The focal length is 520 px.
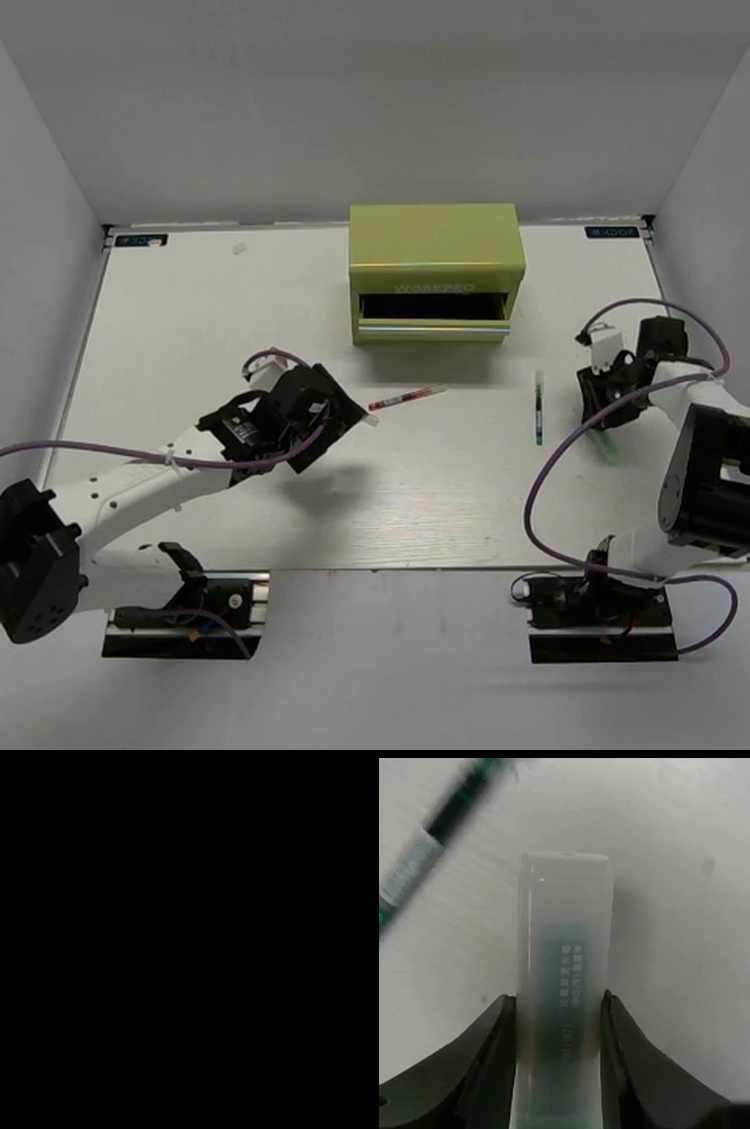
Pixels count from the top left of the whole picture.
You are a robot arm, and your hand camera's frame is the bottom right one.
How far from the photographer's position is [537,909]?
0.130 meters

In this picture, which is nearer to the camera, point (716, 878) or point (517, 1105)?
point (517, 1105)

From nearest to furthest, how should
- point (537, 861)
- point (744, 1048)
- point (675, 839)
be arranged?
1. point (537, 861)
2. point (675, 839)
3. point (744, 1048)

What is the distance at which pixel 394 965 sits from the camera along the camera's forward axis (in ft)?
0.647

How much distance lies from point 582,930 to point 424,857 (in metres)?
0.078

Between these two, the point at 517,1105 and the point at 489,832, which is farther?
the point at 489,832

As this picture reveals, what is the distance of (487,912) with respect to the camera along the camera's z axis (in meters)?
0.186

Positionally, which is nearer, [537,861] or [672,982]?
[537,861]

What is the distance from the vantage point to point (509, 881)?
182mm

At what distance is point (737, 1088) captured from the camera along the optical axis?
198 millimetres

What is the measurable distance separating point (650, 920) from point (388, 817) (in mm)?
96

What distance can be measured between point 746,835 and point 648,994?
0.065 meters

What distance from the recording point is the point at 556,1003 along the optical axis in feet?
0.442

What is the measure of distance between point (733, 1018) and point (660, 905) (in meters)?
0.051

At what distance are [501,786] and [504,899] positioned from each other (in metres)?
0.038

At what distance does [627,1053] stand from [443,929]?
0.110 meters

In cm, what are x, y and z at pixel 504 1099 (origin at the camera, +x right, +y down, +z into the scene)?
(-1.3, 3.5, 11.6)

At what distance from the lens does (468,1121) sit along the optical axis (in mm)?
77

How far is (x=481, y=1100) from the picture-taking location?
3.46 inches

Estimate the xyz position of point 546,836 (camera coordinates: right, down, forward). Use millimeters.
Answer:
(-6, -36, 175)

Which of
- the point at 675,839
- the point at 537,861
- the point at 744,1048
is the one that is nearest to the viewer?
the point at 537,861

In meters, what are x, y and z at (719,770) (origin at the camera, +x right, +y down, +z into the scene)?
(0.049, -0.055, 0.163)

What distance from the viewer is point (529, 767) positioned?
16.9 cm
